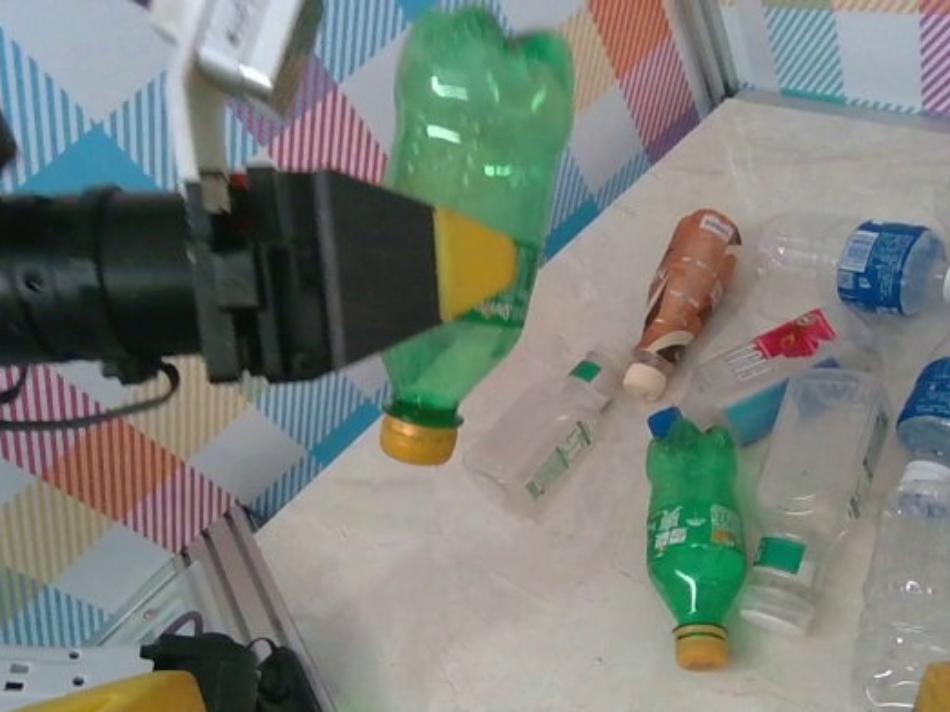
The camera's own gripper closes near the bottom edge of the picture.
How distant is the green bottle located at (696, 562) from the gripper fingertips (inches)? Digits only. 13.7
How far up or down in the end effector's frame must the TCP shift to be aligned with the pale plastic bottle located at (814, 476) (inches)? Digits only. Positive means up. -5.4
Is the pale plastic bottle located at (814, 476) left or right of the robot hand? right
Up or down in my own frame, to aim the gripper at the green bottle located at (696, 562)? down
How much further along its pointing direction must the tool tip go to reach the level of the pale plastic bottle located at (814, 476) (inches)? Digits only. 12.0
